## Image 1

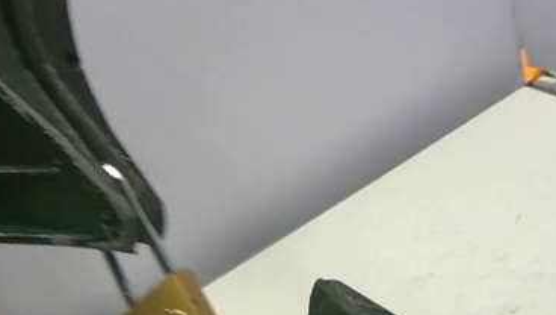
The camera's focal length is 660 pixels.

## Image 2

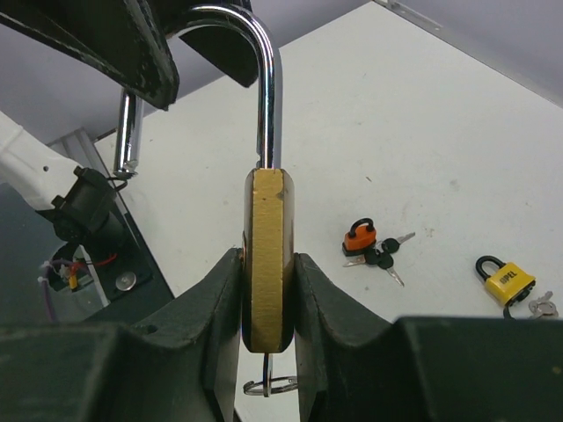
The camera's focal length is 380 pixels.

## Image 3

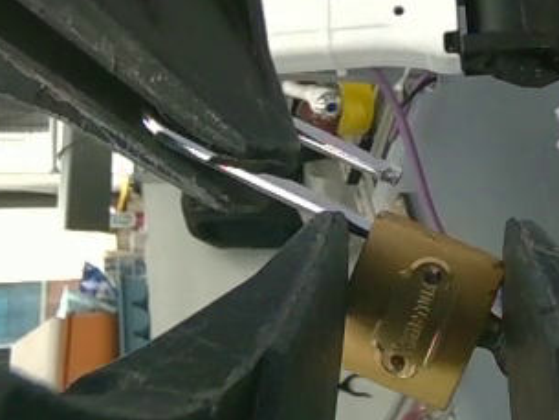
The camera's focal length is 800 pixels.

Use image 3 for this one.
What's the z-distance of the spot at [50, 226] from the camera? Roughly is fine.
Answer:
Close to 318 cm.
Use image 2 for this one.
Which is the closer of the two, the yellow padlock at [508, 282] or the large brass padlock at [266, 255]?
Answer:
It looks like the large brass padlock is nearer.
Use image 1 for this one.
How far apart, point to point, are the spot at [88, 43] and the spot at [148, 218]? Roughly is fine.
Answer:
Roughly 57 cm.
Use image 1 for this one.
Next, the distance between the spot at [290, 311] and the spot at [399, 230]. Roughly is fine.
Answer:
Looks like 16 cm.
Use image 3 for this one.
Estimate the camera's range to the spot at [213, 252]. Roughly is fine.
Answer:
I'd estimate 284 cm.
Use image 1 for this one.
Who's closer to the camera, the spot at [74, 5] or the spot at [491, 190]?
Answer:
the spot at [74, 5]
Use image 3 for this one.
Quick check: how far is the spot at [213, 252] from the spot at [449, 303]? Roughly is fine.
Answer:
~271 cm
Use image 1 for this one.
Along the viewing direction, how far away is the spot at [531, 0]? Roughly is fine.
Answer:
That's 94 cm.
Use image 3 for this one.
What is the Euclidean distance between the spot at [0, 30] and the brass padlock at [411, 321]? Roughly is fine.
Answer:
The distance is about 10 cm.
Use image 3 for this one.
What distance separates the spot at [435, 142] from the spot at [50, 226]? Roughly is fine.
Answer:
I get 250 cm.
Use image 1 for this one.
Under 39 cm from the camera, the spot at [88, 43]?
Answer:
no
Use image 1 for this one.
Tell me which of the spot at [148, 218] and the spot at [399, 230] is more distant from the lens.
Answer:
The spot at [399, 230] is more distant.
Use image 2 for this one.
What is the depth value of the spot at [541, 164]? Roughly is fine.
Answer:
I'd say 59 cm.
